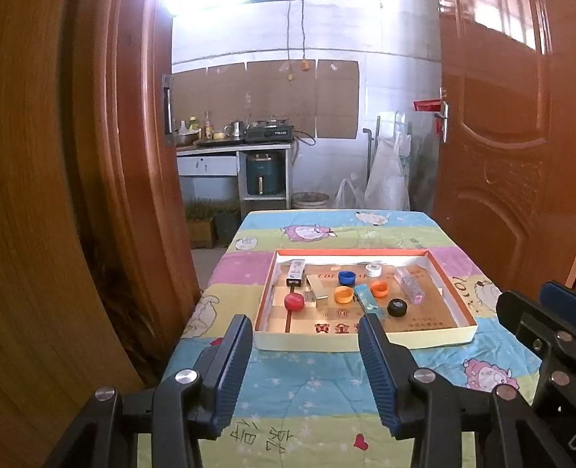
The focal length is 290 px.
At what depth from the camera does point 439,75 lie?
1.901 m

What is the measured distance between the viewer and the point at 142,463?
18.5cm

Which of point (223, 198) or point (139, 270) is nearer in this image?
point (139, 270)

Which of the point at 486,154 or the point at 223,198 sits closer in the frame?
the point at 486,154

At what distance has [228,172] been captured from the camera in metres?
1.863

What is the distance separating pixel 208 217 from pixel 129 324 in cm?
187.3

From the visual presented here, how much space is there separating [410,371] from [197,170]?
1959 millimetres

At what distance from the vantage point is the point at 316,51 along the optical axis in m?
1.943

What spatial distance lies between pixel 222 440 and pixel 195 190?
217.7cm

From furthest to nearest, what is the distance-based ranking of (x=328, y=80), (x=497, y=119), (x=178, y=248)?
(x=328, y=80) → (x=497, y=119) → (x=178, y=248)

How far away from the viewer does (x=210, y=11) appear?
1832 mm

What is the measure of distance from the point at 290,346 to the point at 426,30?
8.568 feet

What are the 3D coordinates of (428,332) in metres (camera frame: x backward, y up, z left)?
(-0.312, -0.123, -0.176)

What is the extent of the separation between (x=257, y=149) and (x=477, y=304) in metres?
1.598

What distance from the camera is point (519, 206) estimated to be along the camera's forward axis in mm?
615

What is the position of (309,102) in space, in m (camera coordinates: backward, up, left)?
(-2.113, 1.053, -0.161)

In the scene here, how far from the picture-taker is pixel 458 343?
31.7 cm

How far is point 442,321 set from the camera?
0.365 m

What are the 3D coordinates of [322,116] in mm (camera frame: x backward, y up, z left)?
(-2146, 949, -268)

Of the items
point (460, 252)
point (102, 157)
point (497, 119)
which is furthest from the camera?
point (497, 119)

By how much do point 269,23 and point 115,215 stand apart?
232.5cm

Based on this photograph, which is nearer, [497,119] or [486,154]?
[497,119]

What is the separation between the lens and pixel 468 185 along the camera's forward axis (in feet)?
2.974
